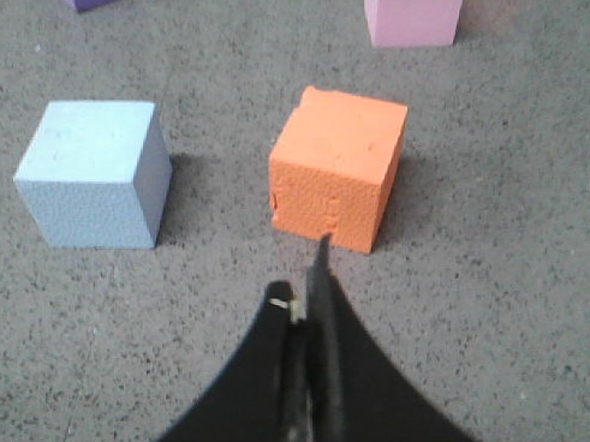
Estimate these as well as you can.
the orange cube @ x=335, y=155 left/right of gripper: Right.
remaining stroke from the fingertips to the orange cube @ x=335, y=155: 18 cm.
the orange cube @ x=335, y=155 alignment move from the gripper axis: 2 cm to the right, 3 cm down.
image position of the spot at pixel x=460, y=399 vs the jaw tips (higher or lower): Lower.
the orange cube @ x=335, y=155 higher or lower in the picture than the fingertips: Higher.
